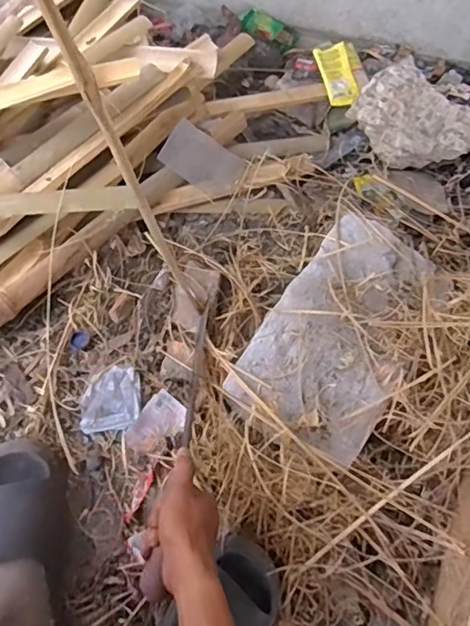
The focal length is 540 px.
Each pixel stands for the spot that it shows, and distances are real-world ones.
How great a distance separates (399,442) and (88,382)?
0.443 metres

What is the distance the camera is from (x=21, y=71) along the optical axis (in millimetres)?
818

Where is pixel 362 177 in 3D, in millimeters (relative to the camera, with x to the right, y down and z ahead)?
(231, -246, 987)

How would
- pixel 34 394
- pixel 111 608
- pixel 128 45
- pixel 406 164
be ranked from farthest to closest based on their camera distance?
pixel 406 164
pixel 128 45
pixel 34 394
pixel 111 608

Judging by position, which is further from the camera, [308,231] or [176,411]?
[308,231]

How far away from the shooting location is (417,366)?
748 millimetres

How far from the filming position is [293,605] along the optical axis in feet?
2.297

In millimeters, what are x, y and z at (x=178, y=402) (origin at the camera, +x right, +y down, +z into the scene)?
(-81, 127, 777)

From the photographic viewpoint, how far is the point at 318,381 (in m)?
0.728

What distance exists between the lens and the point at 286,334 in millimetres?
756

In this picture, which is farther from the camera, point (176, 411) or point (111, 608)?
point (176, 411)

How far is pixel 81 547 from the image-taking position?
2.329ft

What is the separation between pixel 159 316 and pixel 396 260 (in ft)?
1.208

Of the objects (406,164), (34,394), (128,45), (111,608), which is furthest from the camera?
(406,164)

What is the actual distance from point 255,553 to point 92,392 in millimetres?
309

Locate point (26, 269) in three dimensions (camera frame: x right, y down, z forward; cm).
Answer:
(-30.9, -6.5, 78.9)

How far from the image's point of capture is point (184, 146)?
0.883 meters

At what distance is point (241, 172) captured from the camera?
94.4cm

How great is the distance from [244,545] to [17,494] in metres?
0.297

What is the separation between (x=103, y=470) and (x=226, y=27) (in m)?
0.861

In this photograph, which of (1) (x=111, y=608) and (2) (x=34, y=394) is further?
(2) (x=34, y=394)

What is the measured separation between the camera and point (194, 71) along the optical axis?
2.806ft

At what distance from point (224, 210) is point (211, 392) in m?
0.324
